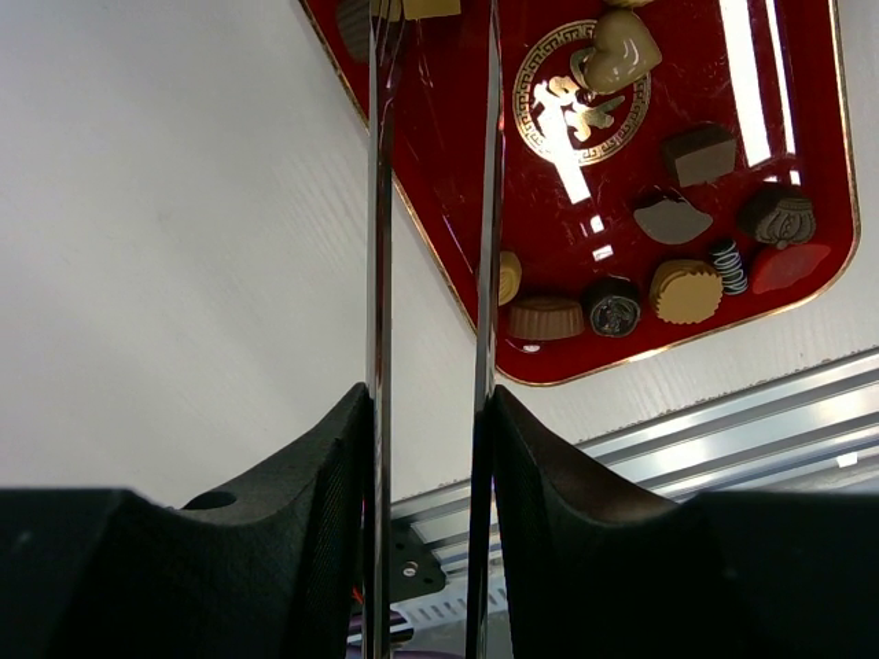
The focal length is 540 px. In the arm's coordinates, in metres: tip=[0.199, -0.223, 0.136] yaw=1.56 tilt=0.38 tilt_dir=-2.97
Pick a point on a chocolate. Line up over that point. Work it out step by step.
Chocolate: pixel (701, 157)
Spot straight below the gripper: (448, 260)
Error right in the picture ≈ 0.097 m
Error up in the picture ≈ 0.048 m
Picture right, in the arm's axes = (cos(yaw), sin(yaw)) = (cos(1.56), sin(1.56)) = (0.011, 1.000)
Picture up, in the arm's axes = (-sin(yaw), cos(yaw)) = (-1.000, 0.011)
Move = error right · picture right + error up · picture up = 0.097 · (0.011, 1.000) + 0.048 · (-1.000, 0.011) = (-0.047, 0.098) m
Goal = tip + move = (0.199, -0.223) + (-0.047, 0.098) = (0.152, -0.125) m
Distance to move = √((-0.047)² + 0.098²) = 0.109 m
Lined up before the move (within 0.02 m)? 0.109 ≥ 0.02, so no
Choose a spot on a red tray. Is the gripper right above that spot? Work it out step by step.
Red tray: pixel (794, 144)
Spot straight below the gripper: (448, 260)
Error right in the picture ≈ 0.141 m
Error up in the picture ≈ 0.052 m
Picture right, in the arm's axes = (cos(yaw), sin(yaw)) = (cos(1.56), sin(1.56)) = (0.011, 1.000)
Picture up, in the arm's axes = (-sin(yaw), cos(yaw)) = (-1.000, 0.011)
Move = error right · picture right + error up · picture up = 0.141 · (0.011, 1.000) + 0.052 · (-1.000, 0.011) = (-0.050, 0.142) m
Goal = tip + move = (0.199, -0.223) + (-0.050, 0.142) = (0.149, -0.081) m
Distance to move = √((-0.050)² + 0.142²) = 0.151 m
Lined up (within 0.02 m)? 0.151 ≥ 0.02, so no
